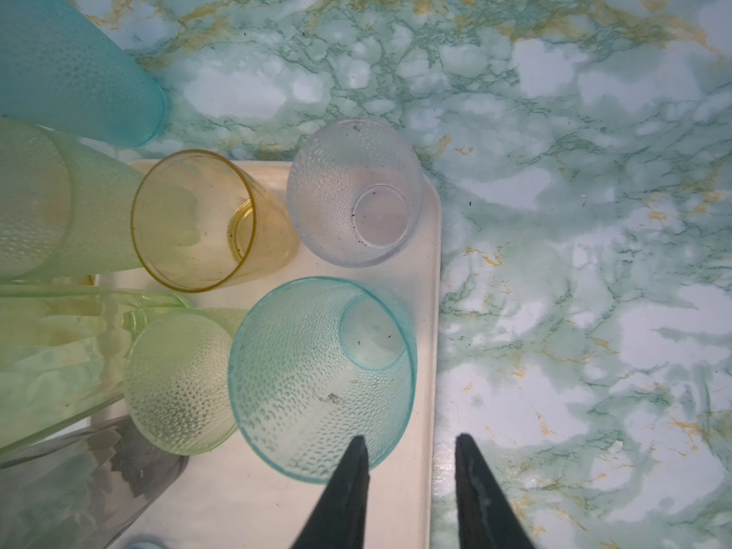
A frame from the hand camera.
Scanning this image right to left, as in Arabic, would you reach the tray seen at 232,513 after or before the centre?
after
Does moving the tray seen at 232,513 to the image centre require increasing its x-coordinate?
yes
Should someone push the teal tumbler seen at 347,345 rightward, as the camera sees it, to bring it within the gripper's reach?
yes
